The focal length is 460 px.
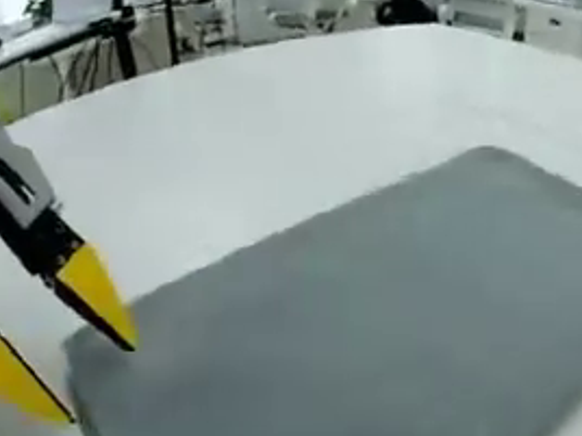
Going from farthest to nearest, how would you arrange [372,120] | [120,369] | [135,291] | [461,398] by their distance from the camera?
1. [372,120]
2. [135,291]
3. [120,369]
4. [461,398]

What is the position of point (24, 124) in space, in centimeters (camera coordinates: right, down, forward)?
(-42.5, -16.8, 64.8)

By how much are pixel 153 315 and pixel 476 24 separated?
9.904 feet

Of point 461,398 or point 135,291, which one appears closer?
point 461,398

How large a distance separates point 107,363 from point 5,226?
90 millimetres

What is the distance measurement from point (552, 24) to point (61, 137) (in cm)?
278.7

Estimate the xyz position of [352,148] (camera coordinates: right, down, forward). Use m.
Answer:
(0.057, -0.065, 0.423)

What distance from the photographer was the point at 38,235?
0.17 metres

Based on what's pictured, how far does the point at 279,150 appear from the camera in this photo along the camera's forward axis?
0.43m

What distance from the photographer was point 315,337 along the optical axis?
0.22 meters

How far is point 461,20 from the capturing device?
2.68 m

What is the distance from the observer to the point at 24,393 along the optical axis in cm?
14.9

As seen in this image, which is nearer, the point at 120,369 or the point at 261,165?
the point at 120,369

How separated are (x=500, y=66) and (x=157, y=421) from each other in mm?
807

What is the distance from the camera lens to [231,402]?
19.0cm

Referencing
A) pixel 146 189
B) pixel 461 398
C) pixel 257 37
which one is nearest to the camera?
pixel 461 398

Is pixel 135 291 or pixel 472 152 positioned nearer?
pixel 135 291

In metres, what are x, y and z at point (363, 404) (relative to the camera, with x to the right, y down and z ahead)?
(0.032, 0.080, 0.185)

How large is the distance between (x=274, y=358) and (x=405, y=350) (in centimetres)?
6.3

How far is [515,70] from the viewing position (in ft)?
2.37

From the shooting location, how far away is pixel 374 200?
0.34 meters

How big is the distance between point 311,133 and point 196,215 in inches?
6.85

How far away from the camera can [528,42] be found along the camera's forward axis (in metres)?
2.48
